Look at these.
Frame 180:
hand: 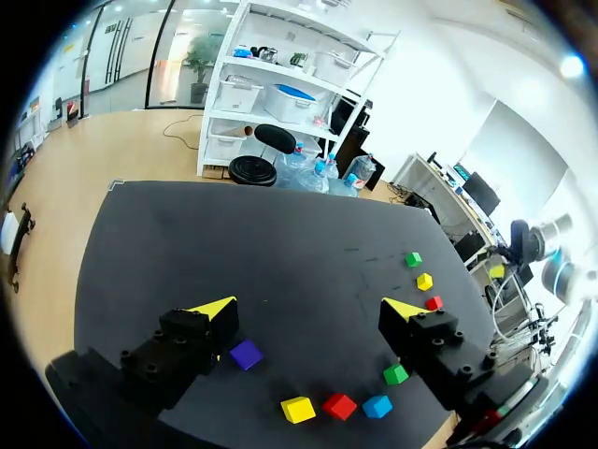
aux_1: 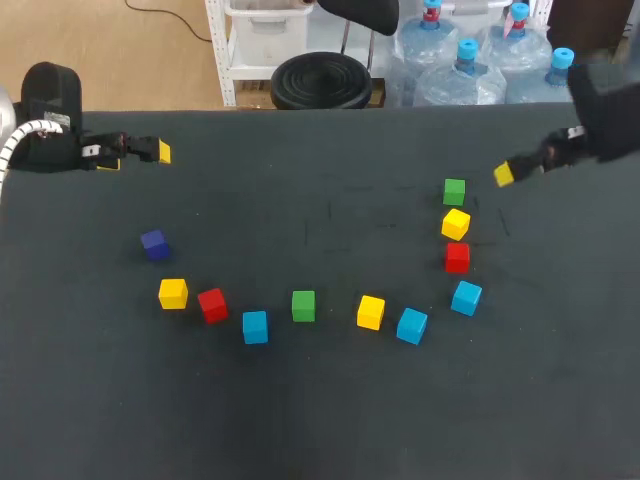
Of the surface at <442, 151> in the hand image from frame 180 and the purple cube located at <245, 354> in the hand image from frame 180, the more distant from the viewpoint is the surface at <442, 151> in the hand image from frame 180.
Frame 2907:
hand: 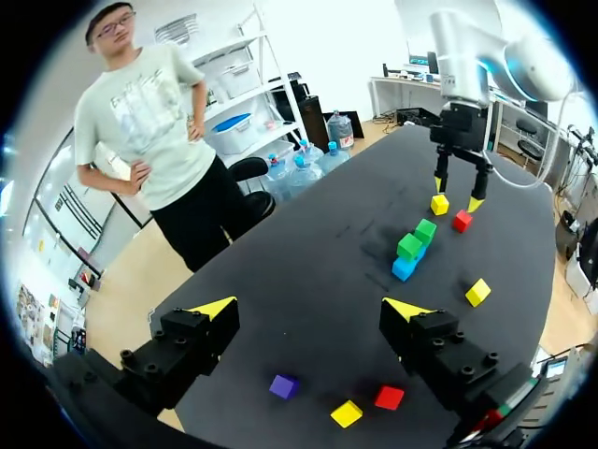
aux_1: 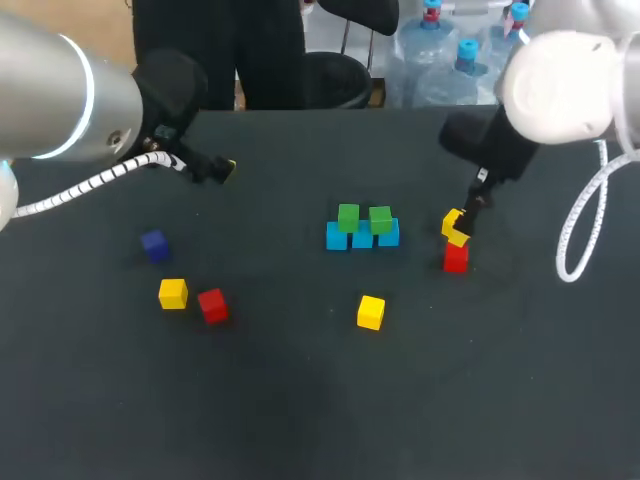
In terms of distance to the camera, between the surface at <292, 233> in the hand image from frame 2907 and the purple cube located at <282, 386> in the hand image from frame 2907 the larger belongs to the surface at <292, 233> in the hand image from frame 2907.
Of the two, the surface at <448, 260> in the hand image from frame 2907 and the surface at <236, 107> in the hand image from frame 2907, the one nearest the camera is the surface at <448, 260> in the hand image from frame 2907.
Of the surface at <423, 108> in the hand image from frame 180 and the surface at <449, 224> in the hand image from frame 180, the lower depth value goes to the surface at <423, 108> in the hand image from frame 180.
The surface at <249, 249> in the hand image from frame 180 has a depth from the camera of 13 inches.
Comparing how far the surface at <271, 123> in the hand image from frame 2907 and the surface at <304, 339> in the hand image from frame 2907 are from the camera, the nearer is the surface at <304, 339> in the hand image from frame 2907.
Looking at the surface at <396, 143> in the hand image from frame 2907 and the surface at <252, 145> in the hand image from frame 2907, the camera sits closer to the surface at <396, 143> in the hand image from frame 2907.
